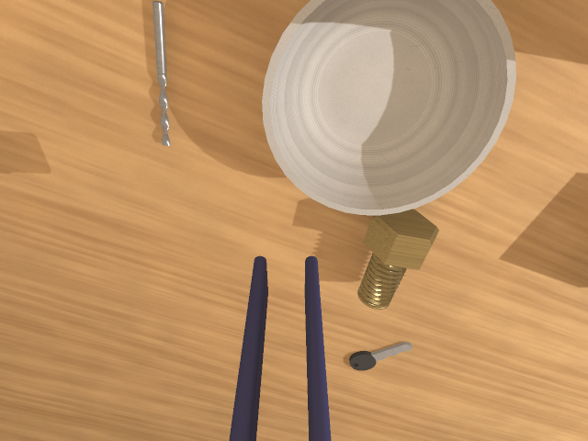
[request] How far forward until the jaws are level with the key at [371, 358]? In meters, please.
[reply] Approximately 0.072m.
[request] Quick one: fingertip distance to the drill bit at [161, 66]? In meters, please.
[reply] I'd put it at 0.106m.
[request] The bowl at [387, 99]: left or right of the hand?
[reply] The bowl at [387, 99]? right.
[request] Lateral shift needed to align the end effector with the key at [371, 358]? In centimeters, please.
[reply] Should be 5.8cm right.
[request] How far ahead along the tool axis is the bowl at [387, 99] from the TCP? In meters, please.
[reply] Still 0.074m.
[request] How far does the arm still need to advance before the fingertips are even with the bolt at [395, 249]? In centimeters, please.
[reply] Approximately 4.6cm.
